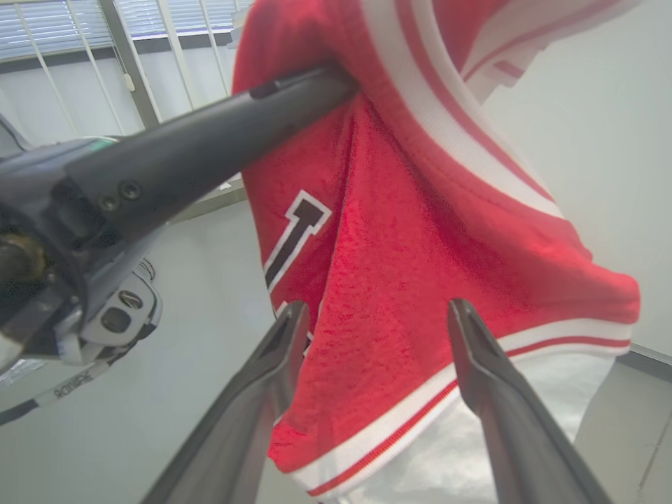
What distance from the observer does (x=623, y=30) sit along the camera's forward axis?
47.0 centimetres

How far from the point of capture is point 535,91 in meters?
0.598

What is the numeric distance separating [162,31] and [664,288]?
2.102 meters

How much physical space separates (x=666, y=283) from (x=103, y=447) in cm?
122.0

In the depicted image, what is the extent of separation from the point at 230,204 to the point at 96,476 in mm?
1836

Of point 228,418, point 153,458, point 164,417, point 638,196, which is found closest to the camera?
point 228,418

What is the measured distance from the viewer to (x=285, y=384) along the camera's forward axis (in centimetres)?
8.5

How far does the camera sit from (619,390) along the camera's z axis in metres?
0.623

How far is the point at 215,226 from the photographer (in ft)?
6.976

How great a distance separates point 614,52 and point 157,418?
1.165 metres

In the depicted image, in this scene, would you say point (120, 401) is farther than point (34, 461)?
Yes

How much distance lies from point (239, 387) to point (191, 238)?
210.0 cm

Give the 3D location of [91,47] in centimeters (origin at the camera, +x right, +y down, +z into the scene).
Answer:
(-101.4, -85.1, 157.0)

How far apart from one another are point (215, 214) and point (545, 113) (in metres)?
2.085

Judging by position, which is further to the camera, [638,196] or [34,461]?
[34,461]

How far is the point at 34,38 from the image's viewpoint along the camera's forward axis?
141.4cm

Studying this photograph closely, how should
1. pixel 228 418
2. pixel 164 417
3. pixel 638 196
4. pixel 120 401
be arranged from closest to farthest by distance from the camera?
pixel 228 418, pixel 638 196, pixel 164 417, pixel 120 401

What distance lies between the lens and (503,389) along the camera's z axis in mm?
69

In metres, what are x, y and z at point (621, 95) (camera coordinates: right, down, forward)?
(0.445, -0.247, 0.501)

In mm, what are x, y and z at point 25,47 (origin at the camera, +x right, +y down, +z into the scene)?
(-1155, -763, 1404)

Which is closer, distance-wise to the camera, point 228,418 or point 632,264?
point 228,418

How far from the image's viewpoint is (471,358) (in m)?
0.080

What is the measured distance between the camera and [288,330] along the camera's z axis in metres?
0.094
